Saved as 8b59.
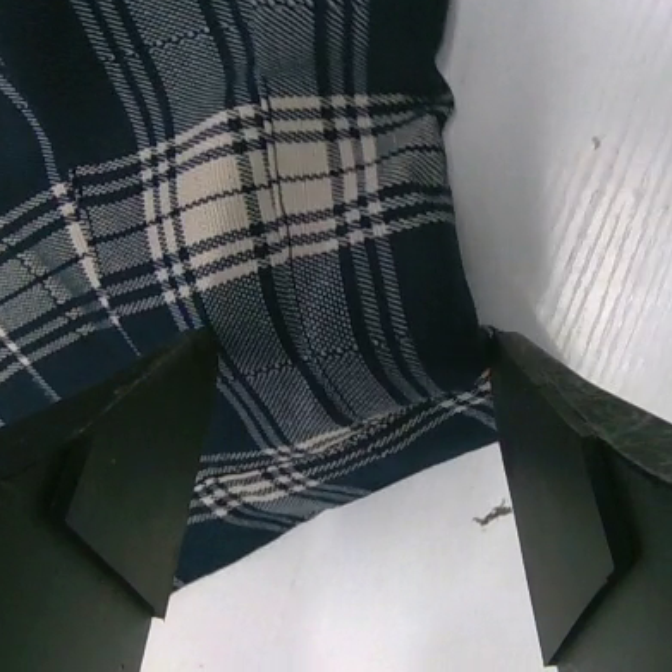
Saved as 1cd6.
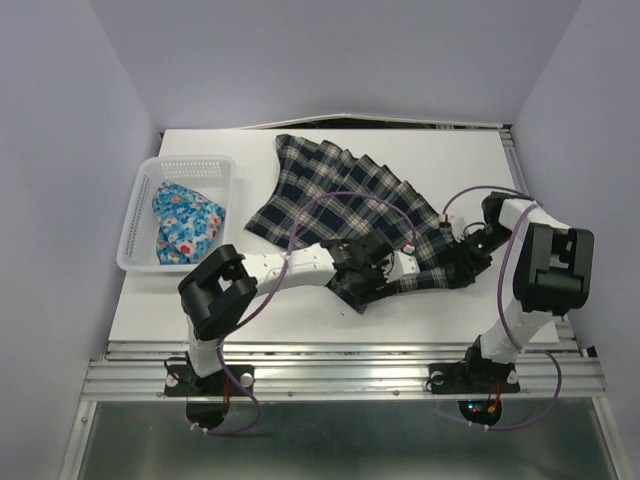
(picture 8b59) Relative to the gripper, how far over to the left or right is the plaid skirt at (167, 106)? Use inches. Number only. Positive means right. -1.6
